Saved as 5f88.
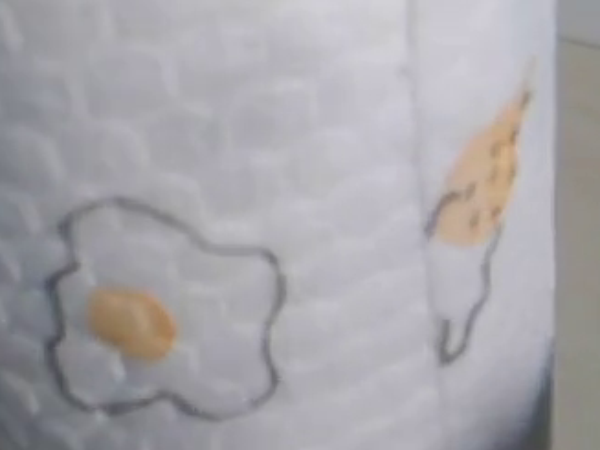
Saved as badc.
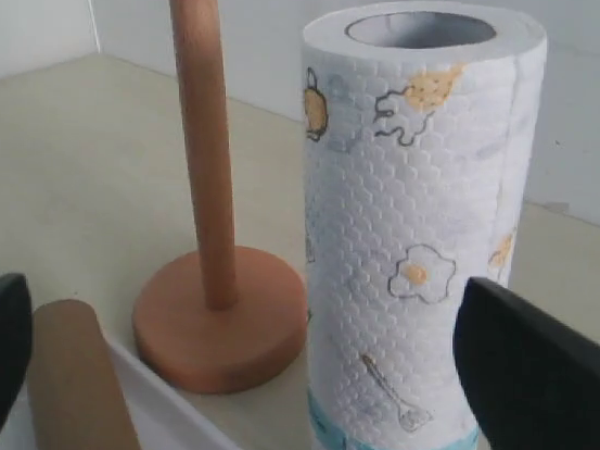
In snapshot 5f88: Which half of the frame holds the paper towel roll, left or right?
left
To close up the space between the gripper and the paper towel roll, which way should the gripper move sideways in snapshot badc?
right
